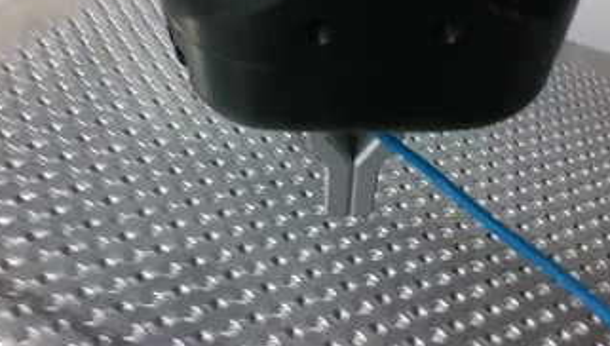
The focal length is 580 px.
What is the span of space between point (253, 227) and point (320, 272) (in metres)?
0.05

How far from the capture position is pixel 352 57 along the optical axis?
0.08m

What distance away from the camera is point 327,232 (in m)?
0.34

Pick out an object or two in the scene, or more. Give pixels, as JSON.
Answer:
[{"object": "blue cable", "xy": [544, 263]}]

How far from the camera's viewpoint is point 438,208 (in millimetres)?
380

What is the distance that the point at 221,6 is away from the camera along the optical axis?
78 millimetres

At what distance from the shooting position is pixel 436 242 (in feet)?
1.17

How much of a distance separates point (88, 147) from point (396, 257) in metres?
0.20

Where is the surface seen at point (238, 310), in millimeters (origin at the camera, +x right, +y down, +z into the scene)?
(-33, 69, 290)

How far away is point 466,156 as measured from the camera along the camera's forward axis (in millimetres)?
434

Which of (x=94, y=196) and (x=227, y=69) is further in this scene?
(x=94, y=196)

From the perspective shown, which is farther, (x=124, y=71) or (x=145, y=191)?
(x=124, y=71)

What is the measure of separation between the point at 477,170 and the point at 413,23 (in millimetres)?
363

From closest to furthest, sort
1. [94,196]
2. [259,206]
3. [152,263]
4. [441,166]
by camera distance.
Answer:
1. [152,263]
2. [94,196]
3. [259,206]
4. [441,166]

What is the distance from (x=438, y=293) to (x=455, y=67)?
26.1cm

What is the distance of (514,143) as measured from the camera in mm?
461

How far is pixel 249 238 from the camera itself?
1.072 feet

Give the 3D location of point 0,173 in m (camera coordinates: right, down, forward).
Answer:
(-0.171, 0.001, 0.325)
